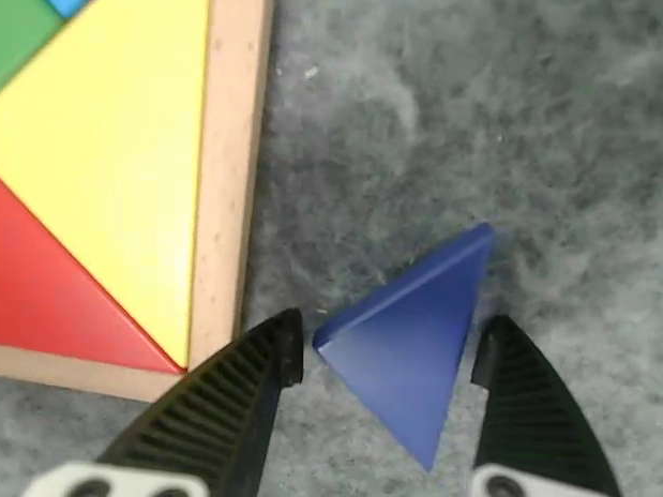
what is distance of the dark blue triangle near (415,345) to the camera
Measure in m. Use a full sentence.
Along the camera's viewing axis, the dark blue triangle near (415,345) is 0.129 metres out.
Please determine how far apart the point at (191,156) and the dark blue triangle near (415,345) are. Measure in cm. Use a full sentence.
The point at (191,156) and the dark blue triangle near (415,345) are 7.6 centimetres apart.
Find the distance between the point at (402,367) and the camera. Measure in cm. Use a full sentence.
From where the picture was taken, the point at (402,367) is about 13.2 centimetres away.
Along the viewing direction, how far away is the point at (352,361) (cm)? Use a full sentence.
The depth of the point at (352,361) is 13.3 centimetres.
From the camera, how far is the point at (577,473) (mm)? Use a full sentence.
Relative to the camera, the point at (577,473) sits at a depth of 80 millimetres.
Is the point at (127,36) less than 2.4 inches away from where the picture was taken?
no
